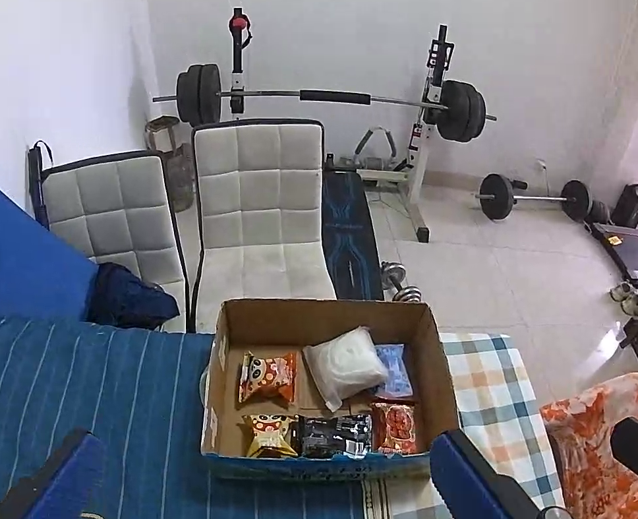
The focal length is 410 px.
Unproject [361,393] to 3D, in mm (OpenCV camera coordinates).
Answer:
(73, 215, 632)

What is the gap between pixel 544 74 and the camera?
6.944 feet

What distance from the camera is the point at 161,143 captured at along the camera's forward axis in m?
2.02

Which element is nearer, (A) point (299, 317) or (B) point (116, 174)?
(A) point (299, 317)

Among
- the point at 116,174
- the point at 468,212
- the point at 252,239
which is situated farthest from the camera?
the point at 468,212

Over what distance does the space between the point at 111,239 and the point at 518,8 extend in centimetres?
246.5

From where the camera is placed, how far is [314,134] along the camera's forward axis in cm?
119.4

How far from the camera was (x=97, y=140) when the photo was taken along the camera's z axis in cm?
139.0

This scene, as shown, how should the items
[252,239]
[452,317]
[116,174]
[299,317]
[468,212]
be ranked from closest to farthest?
[299,317] → [116,174] → [252,239] → [452,317] → [468,212]

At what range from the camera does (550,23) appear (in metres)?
1.90

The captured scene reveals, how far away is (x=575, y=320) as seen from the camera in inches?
73.56

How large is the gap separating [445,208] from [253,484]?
226.4 centimetres

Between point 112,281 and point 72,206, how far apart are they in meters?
0.25

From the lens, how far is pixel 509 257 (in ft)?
7.16

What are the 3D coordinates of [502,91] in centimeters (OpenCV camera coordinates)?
(117.6, -107.8, 221.3)

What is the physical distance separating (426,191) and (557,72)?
128.4 centimetres

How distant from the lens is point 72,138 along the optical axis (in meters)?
1.17

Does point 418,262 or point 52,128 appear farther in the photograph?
point 418,262

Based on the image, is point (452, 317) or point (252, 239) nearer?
point (252, 239)

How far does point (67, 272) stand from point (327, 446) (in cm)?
83.7

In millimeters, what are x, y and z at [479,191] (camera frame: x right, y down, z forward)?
(1135, -497, 2673)

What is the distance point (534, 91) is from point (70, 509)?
285.0 centimetres

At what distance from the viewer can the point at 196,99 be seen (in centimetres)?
172.0
